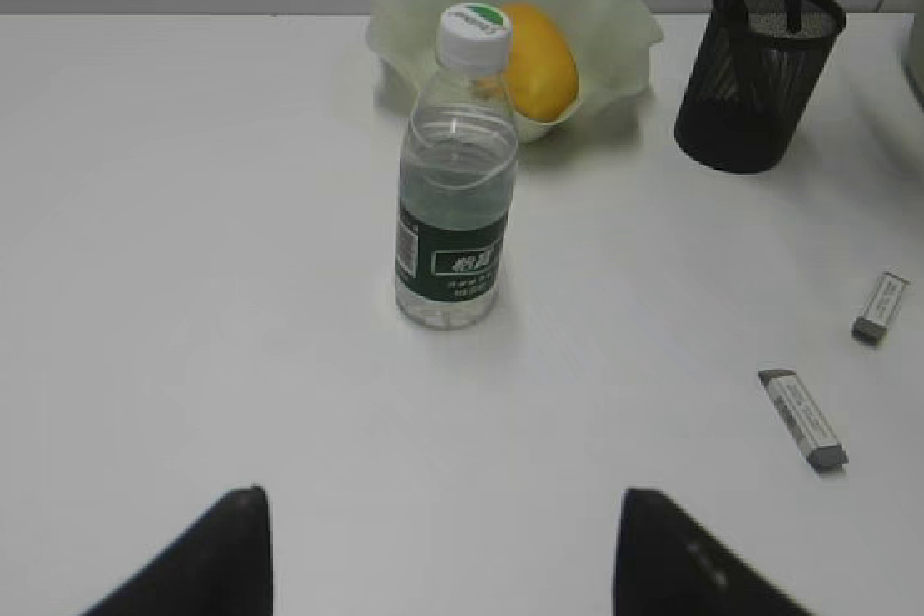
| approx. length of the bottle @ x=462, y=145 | 17.1 cm |
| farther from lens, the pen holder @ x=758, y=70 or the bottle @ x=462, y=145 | the pen holder |
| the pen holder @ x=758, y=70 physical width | 7.5 cm |
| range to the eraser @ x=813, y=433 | 41.6 cm |
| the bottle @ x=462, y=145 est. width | 5.3 cm |
